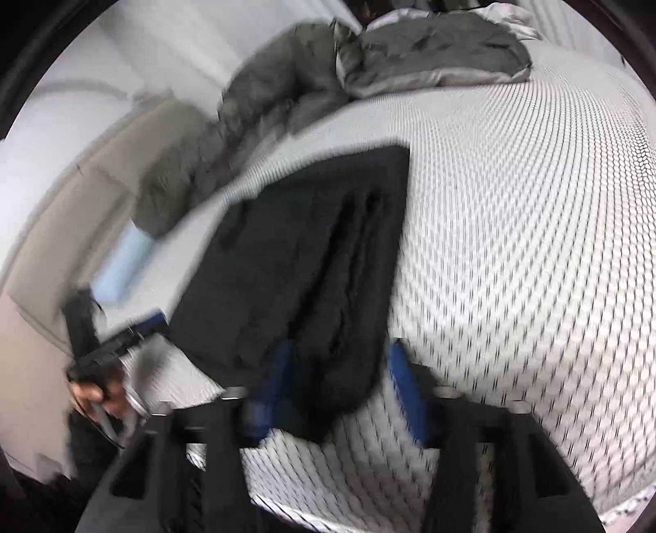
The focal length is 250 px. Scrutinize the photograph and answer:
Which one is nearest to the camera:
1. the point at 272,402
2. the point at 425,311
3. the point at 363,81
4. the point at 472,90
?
the point at 272,402

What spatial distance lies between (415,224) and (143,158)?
183.6 cm

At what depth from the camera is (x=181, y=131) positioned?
4.611 feet

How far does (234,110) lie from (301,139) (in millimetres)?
345

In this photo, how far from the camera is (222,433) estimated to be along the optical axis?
2.11 inches

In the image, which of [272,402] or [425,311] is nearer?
[272,402]

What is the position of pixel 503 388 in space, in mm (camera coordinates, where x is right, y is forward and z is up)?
(77, 91, -51)

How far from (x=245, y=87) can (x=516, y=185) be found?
894 millimetres

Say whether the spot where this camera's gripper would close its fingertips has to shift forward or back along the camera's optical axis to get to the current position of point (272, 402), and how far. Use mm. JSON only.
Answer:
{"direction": "back", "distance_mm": 56}

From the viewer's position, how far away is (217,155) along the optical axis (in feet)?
2.228

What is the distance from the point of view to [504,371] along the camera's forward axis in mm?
95

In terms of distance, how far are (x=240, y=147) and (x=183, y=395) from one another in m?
0.725

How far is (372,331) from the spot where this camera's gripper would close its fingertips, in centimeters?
2.4

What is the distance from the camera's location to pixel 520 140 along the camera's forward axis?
18.8 centimetres

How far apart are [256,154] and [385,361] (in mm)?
739

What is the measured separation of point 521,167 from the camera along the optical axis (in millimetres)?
168

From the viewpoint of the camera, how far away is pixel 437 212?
0.609 ft

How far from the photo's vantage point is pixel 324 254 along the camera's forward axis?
199mm

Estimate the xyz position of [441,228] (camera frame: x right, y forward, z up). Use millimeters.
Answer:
(77, 174, 38)

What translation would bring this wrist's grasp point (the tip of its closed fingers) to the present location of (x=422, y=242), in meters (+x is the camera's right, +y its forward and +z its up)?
(0.059, 0.044, 0.063)

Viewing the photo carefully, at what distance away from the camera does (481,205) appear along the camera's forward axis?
16.8cm

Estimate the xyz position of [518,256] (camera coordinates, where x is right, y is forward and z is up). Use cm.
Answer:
(11.2, 12.7, 1.4)

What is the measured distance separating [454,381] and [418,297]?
5.7 cm

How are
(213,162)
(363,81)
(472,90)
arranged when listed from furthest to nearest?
(213,162) → (363,81) → (472,90)

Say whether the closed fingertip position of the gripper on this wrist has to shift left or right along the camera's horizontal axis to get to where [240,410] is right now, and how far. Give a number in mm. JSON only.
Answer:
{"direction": "left", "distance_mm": 32}

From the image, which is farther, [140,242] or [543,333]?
[140,242]
